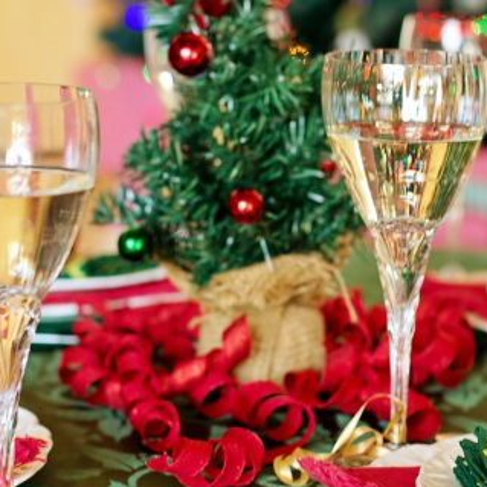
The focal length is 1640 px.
1. Compare the red ribbon streamer near x=264, y=408 with the glass stem near x=0, y=368: which one is closer to the camera? Tell me briefly.
Closer: the glass stem
2. Need to know how long the glass rim near x=406, y=52 is before moving on. In cm, please. Tell me briefly.
About 7.9 cm, I think.
3. Give the depth of the gold ribbon bow near x=344, y=448 relative to the camera. In cm, please. Tell me briefly.
Looks like 84.7 cm.
4. Please tell me how long the champagne flute near x=402, y=167 is. In cm, please. Tell me briefly.
19.4 cm or so.
5. how long the red ribbon streamer near x=264, y=408 is? In cm, please. Answer in a sentence.
I'd put the red ribbon streamer near x=264, y=408 at 22.3 cm.
6. What's the camera depth reading for the champagne flute near x=402, y=167? In cm, please. Tell me briefly.
80.7 cm or so.
